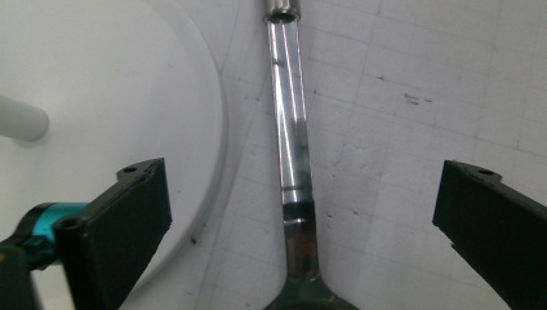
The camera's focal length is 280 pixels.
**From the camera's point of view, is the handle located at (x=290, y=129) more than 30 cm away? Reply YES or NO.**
NO

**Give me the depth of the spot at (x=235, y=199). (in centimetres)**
I'd say 15.4 cm.

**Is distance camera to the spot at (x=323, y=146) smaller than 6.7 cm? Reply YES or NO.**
NO

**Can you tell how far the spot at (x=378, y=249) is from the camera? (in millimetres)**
I'd estimate 150 mm.

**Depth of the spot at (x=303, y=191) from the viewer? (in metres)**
About 0.150 m from the camera.

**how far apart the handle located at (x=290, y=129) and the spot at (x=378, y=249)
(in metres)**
Roughly 0.080 m in a straight line.

